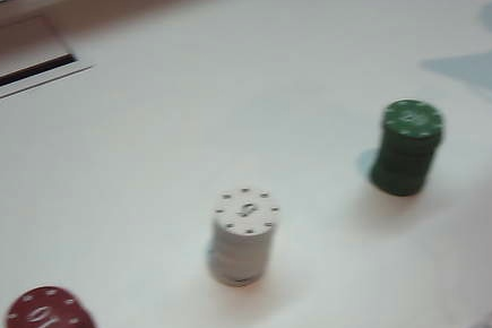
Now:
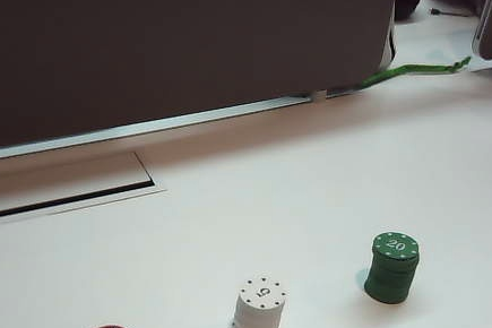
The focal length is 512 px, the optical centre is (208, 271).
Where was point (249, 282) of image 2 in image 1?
[226, 197]
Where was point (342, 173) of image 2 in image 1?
[322, 20]
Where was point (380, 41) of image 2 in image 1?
out of view
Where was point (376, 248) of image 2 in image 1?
[387, 125]
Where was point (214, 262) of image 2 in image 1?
[173, 165]
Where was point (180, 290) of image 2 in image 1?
[133, 209]
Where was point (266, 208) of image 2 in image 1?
[231, 80]
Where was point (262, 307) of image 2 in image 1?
[249, 232]
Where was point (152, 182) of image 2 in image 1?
[71, 57]
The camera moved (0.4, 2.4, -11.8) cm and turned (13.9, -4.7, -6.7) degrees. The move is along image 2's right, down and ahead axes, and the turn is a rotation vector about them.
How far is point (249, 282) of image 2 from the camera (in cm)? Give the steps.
In image 1: (226, 197)
Lens distortion: small
Corrected for the turn = (226, 197) rotated by (-13.9, 4.7, 6.7) degrees = (269, 327)
Disparity in y = 327 - 282 = 45 px
Pixels from centre = 327 - 271 = 56 px
Depth = (focal length · move down - pixels from centre · move ahead) / disparity = (512 · 2.4 - 56 · (-11.8)) / 45 = (1228.8 - (-660.8)) / 45 = 1889.6 / 45 = 42.0 cm
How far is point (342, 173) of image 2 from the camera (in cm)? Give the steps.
In image 1: (322, 20)
Lens distortion: small
Corrected for the turn = (322, 20) rotated by (-13.9, 4.7, 6.7) degrees = (376, 172)
Disparity in x = 376 - 342 = 34 px
Pixels from centre = 376 - 208 = 168 px
Depth = (focal length · move right - pixels from centre · move ahead) / disparity = (512 · 0.4 - 168 · (-11.8)) / 34 = (204.8 - (-1982.4)) / 34 = 2187.2 / 34 = 64.3 cm
